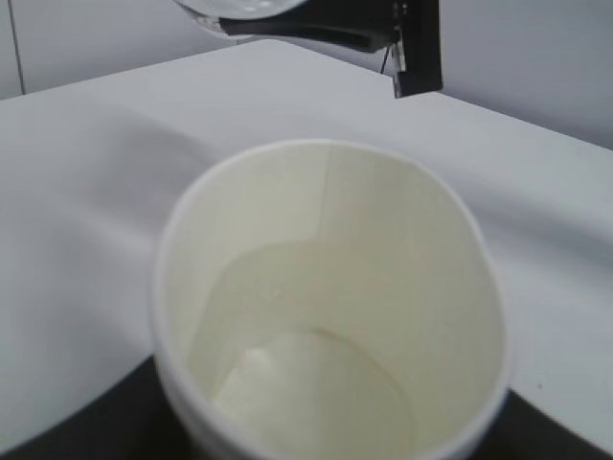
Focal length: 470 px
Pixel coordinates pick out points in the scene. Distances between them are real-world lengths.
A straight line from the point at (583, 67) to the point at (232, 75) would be 379 millimetres long.
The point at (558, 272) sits 310 millimetres from the camera.
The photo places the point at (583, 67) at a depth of 510 millimetres.
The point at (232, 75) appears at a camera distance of 520 millimetres.
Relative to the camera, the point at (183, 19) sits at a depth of 531 millimetres.
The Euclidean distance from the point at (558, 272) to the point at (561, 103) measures 305 millimetres.
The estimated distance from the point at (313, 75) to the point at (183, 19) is 160 millimetres.
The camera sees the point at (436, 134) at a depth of 481 millimetres.
